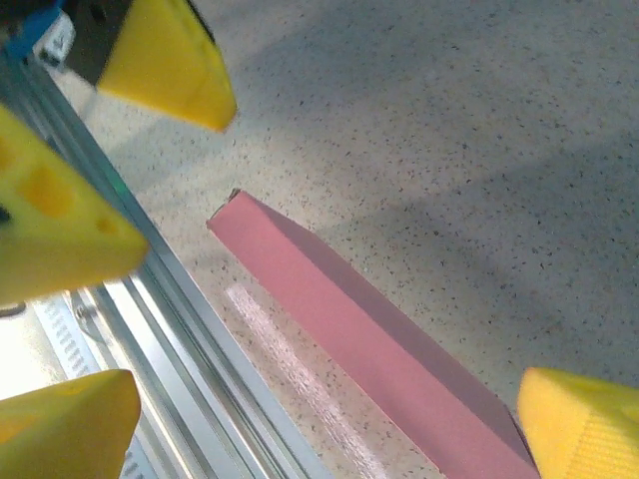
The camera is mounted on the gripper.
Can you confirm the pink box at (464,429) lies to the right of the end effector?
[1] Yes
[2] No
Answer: [1] Yes
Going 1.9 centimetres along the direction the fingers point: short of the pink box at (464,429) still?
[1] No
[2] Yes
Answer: [2] Yes
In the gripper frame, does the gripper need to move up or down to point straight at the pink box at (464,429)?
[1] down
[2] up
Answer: [1] down
